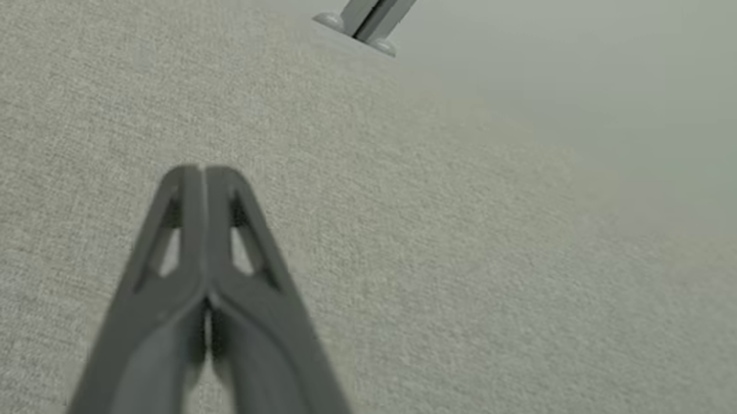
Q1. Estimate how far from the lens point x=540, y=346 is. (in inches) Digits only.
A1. 12.9

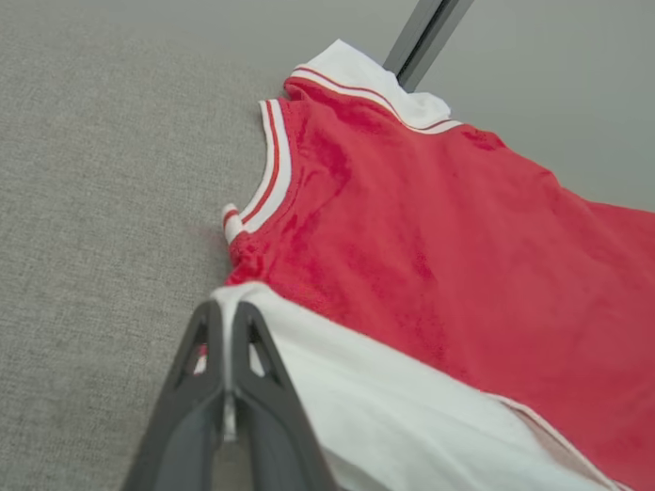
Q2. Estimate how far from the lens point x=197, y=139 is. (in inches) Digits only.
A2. 10.9

